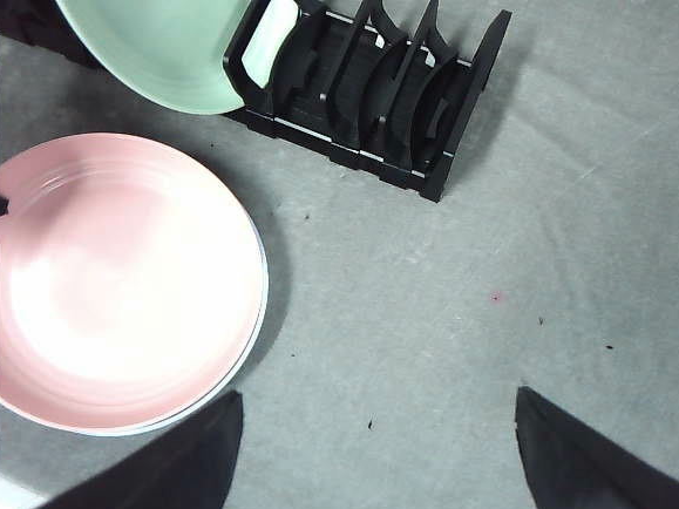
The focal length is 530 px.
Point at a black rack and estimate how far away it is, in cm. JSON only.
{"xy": [369, 96], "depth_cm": 41.3}
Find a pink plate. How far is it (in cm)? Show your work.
Pixel: (129, 287)
Edge pixels: (130, 136), (130, 433)
Apparent span = 433 - 136 = 297 px
True span ≈ 20.5 cm
Distance = focal length · true span / apparent span = 530 · 20.5 / 297 = 36.6 cm
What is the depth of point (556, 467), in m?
0.10
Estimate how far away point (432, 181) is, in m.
0.38
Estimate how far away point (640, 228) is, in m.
0.42
